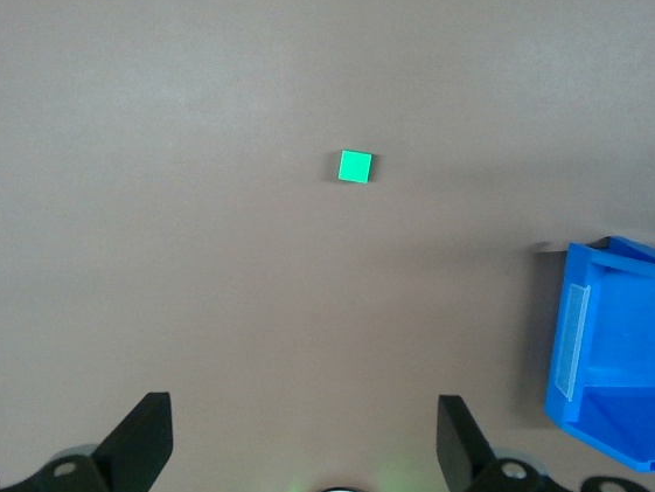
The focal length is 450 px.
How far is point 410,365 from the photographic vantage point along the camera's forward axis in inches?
24.71

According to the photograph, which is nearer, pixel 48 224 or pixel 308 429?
pixel 48 224

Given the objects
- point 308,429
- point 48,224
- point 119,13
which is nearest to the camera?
point 119,13

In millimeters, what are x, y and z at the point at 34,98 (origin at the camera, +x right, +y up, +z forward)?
(-362, 182, 562)

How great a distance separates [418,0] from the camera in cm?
51.8

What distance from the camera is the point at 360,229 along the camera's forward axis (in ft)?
1.920

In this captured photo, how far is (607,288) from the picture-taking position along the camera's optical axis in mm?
588

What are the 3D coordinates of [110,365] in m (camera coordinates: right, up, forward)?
(-0.313, -0.172, 0.650)

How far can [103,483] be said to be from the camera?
0.327 feet

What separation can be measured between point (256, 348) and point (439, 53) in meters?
0.448

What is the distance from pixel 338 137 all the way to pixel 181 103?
0.196 meters

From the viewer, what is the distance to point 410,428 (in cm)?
65.2

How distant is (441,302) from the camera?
604 mm

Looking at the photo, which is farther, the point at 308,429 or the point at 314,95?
the point at 308,429

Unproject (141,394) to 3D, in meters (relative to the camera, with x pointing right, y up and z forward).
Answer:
(-0.271, -0.217, 0.659)

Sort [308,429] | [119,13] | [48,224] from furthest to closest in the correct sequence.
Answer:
[308,429]
[48,224]
[119,13]

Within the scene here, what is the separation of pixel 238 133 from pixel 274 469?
49.3cm

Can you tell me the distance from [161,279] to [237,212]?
14.3 centimetres

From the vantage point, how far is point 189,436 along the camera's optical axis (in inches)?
26.51

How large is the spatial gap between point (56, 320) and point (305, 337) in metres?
0.351

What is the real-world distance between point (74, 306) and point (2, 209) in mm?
156

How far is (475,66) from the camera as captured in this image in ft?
1.746

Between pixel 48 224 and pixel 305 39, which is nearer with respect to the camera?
pixel 305 39
